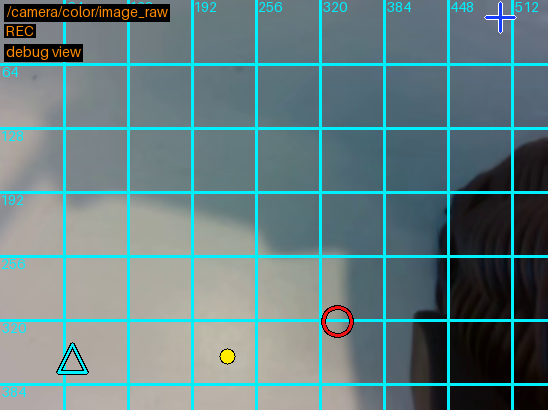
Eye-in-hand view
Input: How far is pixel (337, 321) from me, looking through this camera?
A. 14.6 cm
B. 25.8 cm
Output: A
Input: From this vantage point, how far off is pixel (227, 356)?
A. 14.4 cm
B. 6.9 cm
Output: A
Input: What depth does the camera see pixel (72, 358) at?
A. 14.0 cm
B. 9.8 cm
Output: A
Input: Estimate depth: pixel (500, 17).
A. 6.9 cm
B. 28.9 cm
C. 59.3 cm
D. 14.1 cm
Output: D
